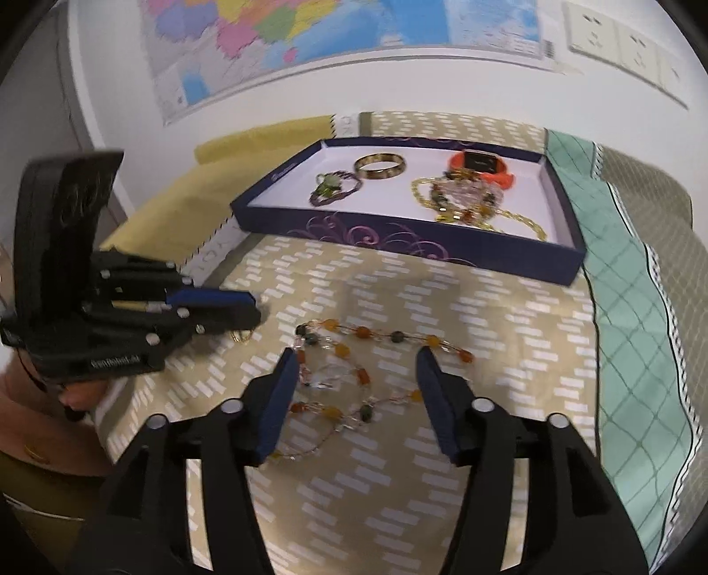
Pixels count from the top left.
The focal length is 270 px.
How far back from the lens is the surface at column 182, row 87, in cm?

45.5 cm.

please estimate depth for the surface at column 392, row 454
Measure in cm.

10.4 cm.

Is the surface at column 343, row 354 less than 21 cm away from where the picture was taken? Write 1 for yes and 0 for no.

1

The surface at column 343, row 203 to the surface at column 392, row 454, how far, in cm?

21.8 cm.

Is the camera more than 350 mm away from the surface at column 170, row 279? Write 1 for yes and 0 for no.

0

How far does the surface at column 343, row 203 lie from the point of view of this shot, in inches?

10.0 in.

